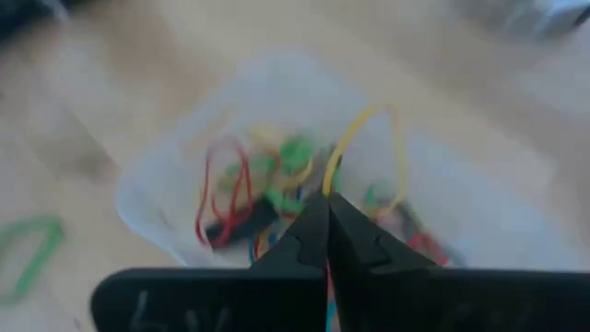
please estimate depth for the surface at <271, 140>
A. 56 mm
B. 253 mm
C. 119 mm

B

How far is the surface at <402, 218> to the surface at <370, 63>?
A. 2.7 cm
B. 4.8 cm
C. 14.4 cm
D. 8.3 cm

C

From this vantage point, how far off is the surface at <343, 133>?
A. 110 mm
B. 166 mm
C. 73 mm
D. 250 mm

D

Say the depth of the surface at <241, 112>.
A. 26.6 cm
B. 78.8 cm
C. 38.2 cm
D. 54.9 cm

A

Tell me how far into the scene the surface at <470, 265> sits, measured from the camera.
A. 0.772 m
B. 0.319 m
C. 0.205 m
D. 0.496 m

C

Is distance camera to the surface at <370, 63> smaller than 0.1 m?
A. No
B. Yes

A

